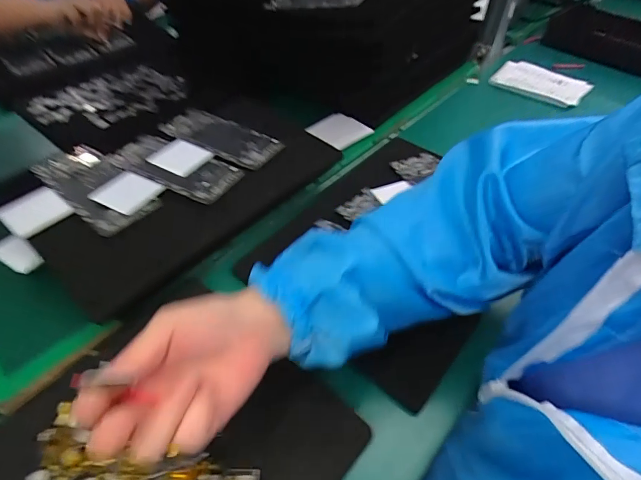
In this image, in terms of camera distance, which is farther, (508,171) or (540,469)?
(508,171)

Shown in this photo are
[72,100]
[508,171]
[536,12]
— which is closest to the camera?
[508,171]

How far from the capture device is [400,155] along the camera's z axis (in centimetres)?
58.2

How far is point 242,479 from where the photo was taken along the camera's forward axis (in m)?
0.317

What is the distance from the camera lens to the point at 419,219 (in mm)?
318

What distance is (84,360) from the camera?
0.385m

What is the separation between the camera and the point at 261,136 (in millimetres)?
536

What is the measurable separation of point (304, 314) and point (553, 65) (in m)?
0.806

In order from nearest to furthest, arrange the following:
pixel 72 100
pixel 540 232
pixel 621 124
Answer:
pixel 621 124 → pixel 540 232 → pixel 72 100

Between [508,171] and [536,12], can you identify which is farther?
[536,12]

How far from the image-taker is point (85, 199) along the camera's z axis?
44.8cm

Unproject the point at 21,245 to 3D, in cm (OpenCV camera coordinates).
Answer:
(-31.0, 0.6, 41.5)

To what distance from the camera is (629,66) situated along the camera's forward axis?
31.29 inches

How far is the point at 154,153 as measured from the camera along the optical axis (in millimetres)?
509

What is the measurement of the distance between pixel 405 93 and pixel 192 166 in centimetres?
51.6

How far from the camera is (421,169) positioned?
57.1 centimetres

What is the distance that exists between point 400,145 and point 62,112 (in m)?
0.559

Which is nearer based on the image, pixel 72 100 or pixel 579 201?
pixel 579 201

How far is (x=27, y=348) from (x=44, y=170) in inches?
8.47

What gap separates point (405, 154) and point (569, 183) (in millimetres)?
332

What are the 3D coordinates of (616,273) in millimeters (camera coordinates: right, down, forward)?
(157, 18, 212)

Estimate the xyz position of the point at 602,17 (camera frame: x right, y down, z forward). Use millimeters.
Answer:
(598, -471, 846)

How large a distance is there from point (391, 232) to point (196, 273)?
0.240 meters
